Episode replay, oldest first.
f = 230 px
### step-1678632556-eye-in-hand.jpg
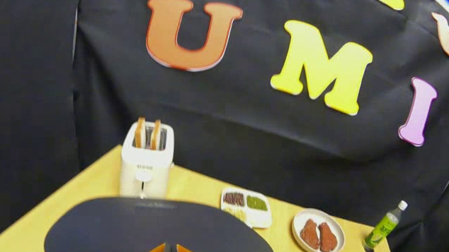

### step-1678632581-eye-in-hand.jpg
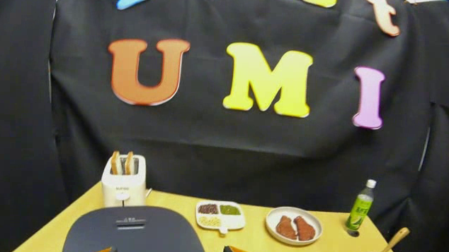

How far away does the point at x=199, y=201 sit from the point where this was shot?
764 mm.
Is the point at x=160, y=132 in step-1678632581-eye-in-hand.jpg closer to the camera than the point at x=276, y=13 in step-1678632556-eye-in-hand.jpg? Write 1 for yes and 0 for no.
0
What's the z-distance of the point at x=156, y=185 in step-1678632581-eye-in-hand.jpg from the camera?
901 mm.
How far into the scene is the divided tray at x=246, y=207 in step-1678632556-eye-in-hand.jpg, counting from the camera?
619 mm.
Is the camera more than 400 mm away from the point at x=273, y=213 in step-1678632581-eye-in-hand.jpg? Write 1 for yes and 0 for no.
1
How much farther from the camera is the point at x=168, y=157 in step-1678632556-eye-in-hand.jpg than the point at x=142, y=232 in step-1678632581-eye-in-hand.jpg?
195 mm.
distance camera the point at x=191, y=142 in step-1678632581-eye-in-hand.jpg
890 mm.
